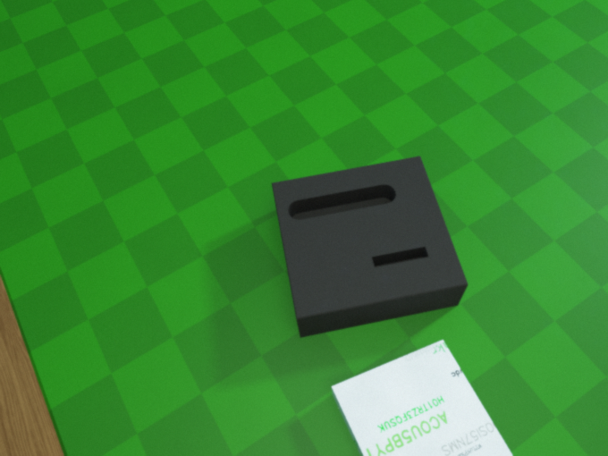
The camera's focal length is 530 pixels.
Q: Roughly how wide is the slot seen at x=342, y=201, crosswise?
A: 1.1 cm
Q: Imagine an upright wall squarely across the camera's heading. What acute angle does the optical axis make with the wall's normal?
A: 60 deg
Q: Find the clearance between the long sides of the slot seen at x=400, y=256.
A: 0.5 cm
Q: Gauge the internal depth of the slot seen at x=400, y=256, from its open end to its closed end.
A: 1.0 cm
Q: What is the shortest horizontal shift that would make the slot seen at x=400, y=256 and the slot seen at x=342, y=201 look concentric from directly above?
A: 3.9 cm
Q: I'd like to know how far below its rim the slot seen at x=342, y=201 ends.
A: 1.2 cm
